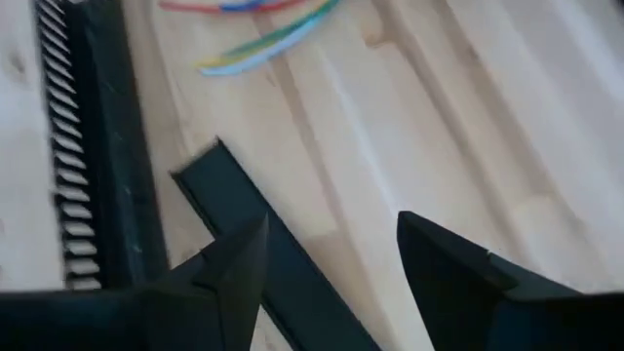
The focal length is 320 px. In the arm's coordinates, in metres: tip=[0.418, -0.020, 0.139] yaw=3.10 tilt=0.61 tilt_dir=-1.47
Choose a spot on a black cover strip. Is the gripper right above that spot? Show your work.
Black cover strip: pixel (319, 326)
Going straight down, the gripper lands at: (343, 243)
Gap right in the image ≈ -0.019 m
Gap up in the image ≈ -0.062 m
Image right, in the arm's axes = (cos(yaw), sin(yaw)) = (cos(3.10), sin(3.10)) = (-0.999, 0.042)
Image up, in the arm's axes = (-sin(yaw), cos(yaw)) = (-0.042, -0.999)
Move = gap right × image right + gap up × image up = -0.019 × (-0.999, 0.042) + (-0.062) × (-0.042, -0.999) = (0.022, 0.061) m
New position = tip + move = (0.418, -0.020) + (0.022, 0.061) = (0.440, 0.041) m
Length of the move = √(0.022² + 0.061²) = 0.065 m
Lined up (within 0.02 m)? 0.065 ≥ 0.02, so no
